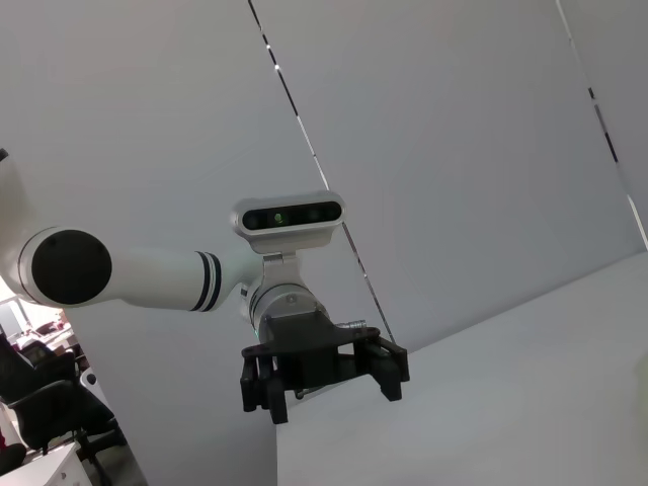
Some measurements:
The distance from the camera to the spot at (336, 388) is 90.0 centimeters.
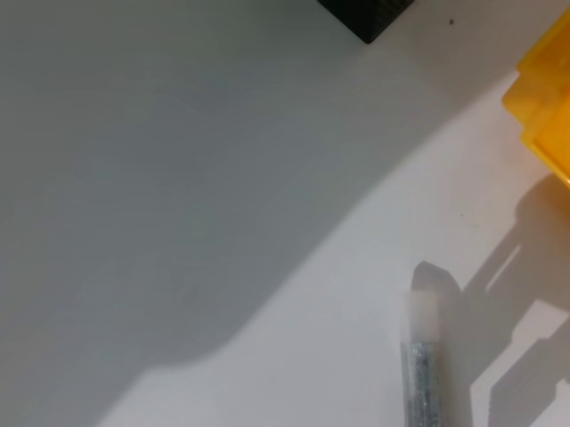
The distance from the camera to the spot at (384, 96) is 22.7 centimeters.
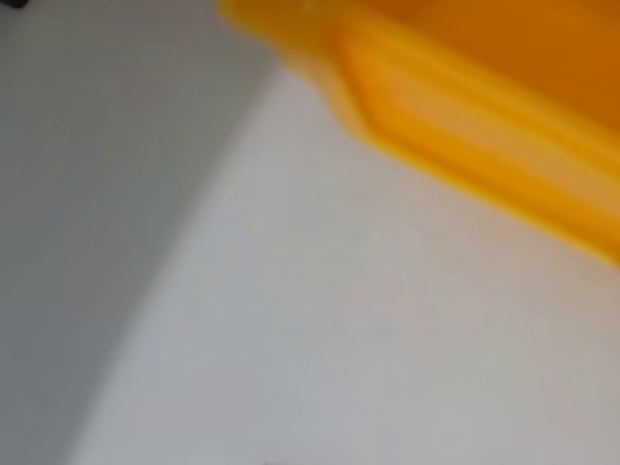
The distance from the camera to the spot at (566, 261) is 21.0 centimeters.
